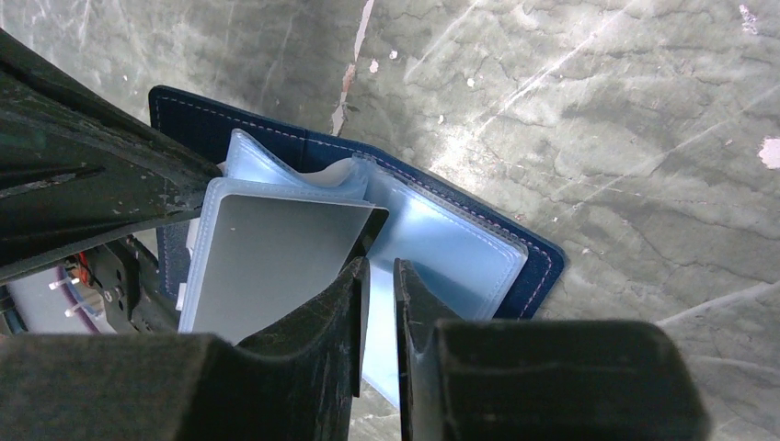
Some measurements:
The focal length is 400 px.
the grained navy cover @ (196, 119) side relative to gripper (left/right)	left
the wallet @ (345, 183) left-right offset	1.3 cm left
